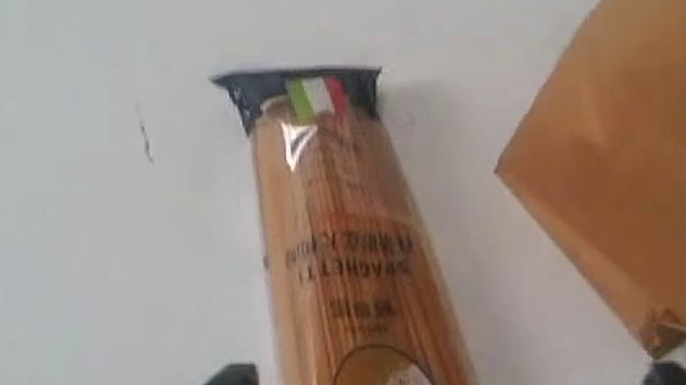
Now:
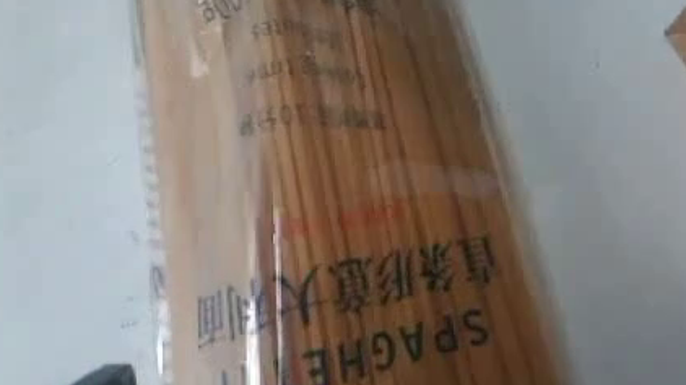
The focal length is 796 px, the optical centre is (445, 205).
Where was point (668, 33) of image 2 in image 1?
[495, 171]
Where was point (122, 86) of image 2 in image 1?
[243, 187]
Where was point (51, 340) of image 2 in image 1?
[211, 283]
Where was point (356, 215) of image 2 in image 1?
[353, 217]
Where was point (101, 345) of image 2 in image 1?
[233, 286]
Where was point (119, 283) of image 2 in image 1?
[241, 263]
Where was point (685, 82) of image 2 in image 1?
[505, 194]
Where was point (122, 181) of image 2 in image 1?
[243, 224]
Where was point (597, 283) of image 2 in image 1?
[463, 273]
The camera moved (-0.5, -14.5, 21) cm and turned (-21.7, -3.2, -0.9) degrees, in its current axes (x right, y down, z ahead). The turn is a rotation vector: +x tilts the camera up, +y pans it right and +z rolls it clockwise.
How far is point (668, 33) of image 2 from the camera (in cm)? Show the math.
Same point in image 1: (495, 171)
Lens distortion: small
Corrected for the turn = (495, 171) rotated by (21.7, 3.2, 0.9) degrees = (550, -152)
Disparity in y = -152 - 33 = -185 px
Pixels from centre = -152 - 205 = -357 px
Depth = (focal length * move down - pixels from centre * move ahead) / disparity = (796 * (-14.5) - (-357) * 21) / (-185) = (-11542 - (-7497)) / (-185) = -4045 / (-185) = 21.9 cm
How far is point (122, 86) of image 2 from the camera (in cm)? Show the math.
Same point in image 1: (243, 187)
Lens distortion: small
Corrected for the turn = (243, 187) rotated by (21.7, 3.2, 0.9) degrees = (278, -134)
Disparity in y = -134 - 86 = -220 px
Pixels from centre = -134 - 205 = -339 px
Depth = (focal length * move down - pixels from centre * move ahead) / disparity = (796 * (-14.5) - (-339) * 21) / (-220) = (-11542 - (-7119)) / (-220) = -4423 / (-220) = 20.1 cm
